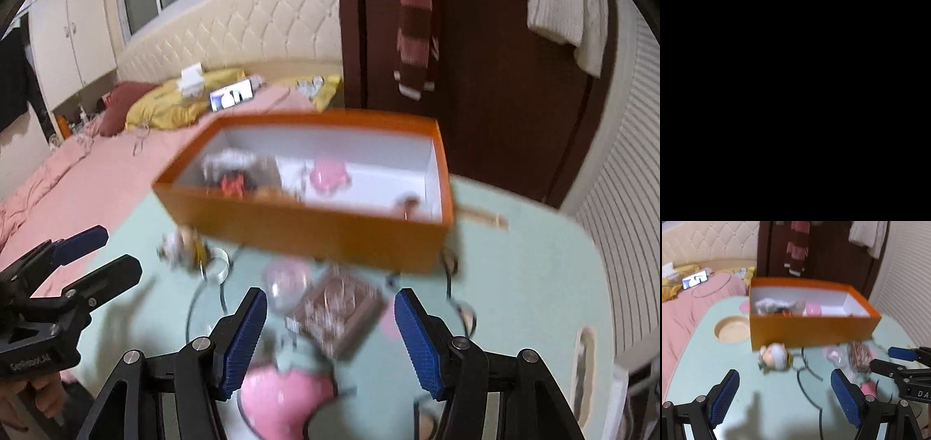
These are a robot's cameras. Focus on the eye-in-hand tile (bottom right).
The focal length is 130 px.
Tell me the distance from the viewpoint to the orange box at x=813, y=331. -> 0.193 m
Estimate the distance between the camera and the figurine at x=774, y=358. -> 0.159 m
How far away does the spot at x=859, y=282 sit from the point where this was shot? -> 0.806 m
which is nearer, the spot at x=885, y=365 or the spot at x=704, y=321 -> the spot at x=885, y=365
How much distance separates the camera from the spot at x=845, y=348? -> 0.237 m
Is it the case that the spot at x=828, y=322 is closer to the camera than the spot at x=735, y=235? Answer yes or no. -> yes
What is the distance between the camera and the spot at x=819, y=365? -> 0.198 m
What distance is there between the orange box at x=813, y=331 and the spot at x=885, y=365? -> 0.112 m
